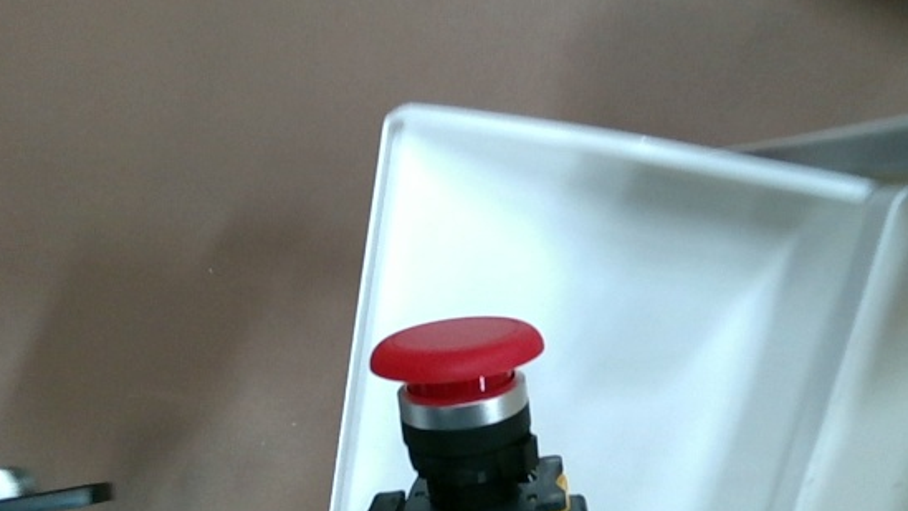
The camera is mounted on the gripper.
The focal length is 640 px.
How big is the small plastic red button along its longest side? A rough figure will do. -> 38 mm
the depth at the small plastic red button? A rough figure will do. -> 135 mm
